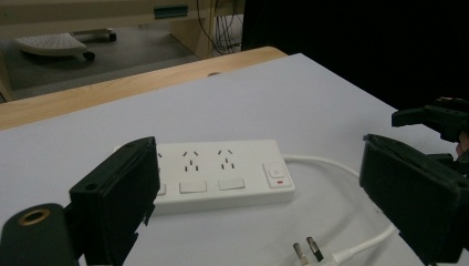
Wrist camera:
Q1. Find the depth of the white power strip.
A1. About 28.1 cm

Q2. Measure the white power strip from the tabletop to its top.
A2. About 2.7 cm

